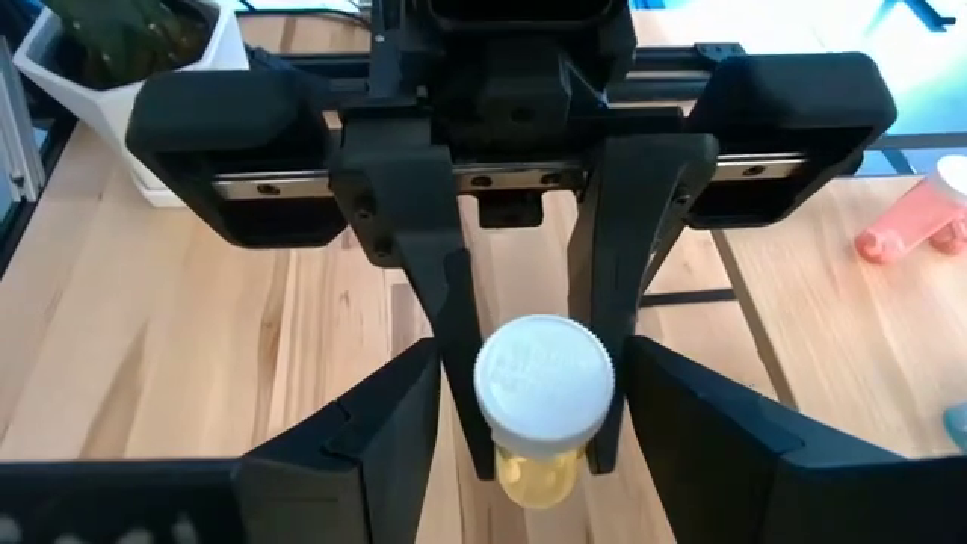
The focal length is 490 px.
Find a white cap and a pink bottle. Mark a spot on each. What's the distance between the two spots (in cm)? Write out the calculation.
White cap: pixel (541, 370), depth ≈ 9.2 cm
Pink bottle: pixel (928, 212), depth ≈ 24.6 cm
Gap across the image ≈ 21.8 cm
Depth gap = 24.6 - 9.2 = 15.4 cm
Straight-line distance = sqrt(gap across the image^2 + depth gap^2) = sqrt(21.8^2 + 15.4^2) = 26.7 cm
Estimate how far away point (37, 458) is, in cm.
32.5
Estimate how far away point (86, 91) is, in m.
0.321
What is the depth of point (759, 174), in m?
0.148
